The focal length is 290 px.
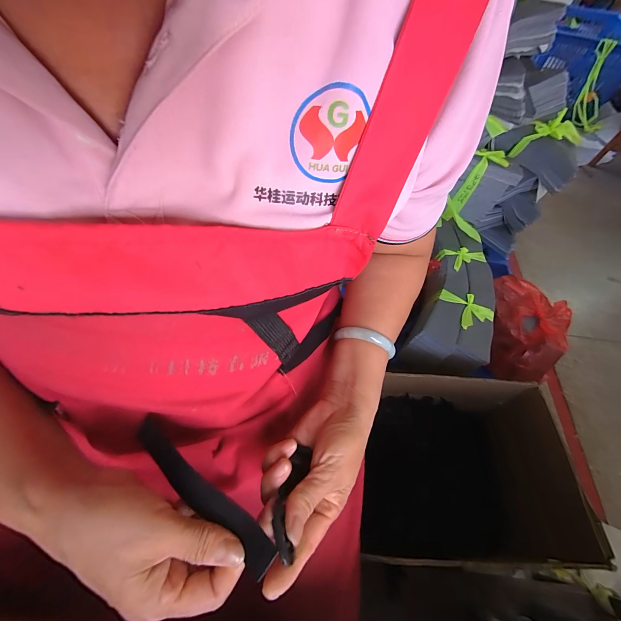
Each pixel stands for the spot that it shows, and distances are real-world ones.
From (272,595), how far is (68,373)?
0.211m

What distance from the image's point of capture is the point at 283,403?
11.77 inches

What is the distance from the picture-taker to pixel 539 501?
2.404 ft

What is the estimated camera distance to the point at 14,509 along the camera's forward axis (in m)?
0.171

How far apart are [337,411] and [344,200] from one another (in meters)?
0.188

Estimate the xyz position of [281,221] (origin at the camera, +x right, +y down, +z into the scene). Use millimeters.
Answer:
(-17, -52, 169)

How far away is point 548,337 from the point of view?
869 mm

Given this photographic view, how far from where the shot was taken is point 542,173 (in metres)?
1.000

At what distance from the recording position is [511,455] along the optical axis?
818 mm

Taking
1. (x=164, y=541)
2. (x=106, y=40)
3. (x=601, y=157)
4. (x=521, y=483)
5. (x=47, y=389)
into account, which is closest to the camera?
(x=106, y=40)

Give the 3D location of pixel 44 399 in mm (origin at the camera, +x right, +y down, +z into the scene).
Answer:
(-215, 72, 234)

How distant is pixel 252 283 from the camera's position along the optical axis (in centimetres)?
18.1

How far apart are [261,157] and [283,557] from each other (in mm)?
248

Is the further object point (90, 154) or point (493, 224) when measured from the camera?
point (493, 224)

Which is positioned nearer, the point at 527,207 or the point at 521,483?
the point at 521,483

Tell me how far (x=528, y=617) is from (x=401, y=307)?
2.474 ft

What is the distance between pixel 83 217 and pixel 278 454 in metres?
0.211

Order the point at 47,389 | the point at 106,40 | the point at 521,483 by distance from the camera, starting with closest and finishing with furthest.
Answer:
1. the point at 106,40
2. the point at 47,389
3. the point at 521,483

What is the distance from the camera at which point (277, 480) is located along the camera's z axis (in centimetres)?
22.8

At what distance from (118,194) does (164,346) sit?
0.378ft

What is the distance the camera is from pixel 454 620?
608mm

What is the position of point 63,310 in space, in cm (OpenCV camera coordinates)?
(-12.7, 0.0, 14.8)

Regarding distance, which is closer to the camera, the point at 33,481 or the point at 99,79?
the point at 99,79
